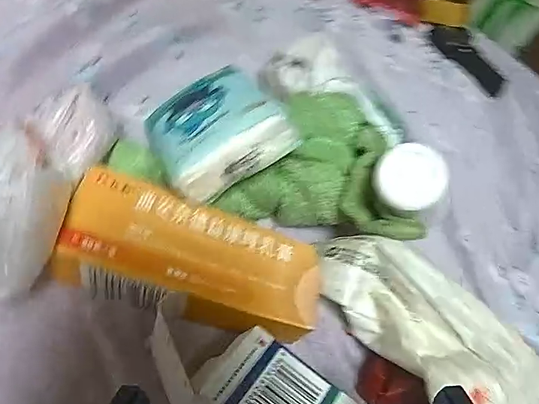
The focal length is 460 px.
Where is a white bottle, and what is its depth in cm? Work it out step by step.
Pixel: (409, 177)
Endpoints: (371, 177), (449, 177)
Size in the image = 449 - 371 = 78 px
Actual size ≈ 3.3 cm
Depth = focal length * actual size / size in the image = 460 * 3.3 / 78 = 19.5 cm
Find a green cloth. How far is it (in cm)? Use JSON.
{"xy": [319, 162], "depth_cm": 20.2}
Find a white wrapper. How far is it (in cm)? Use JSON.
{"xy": [432, 320], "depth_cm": 18.4}
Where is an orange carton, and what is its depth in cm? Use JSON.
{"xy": [184, 260], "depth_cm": 17.0}
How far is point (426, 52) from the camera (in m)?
0.468
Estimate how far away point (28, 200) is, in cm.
13.0
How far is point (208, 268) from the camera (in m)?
0.172
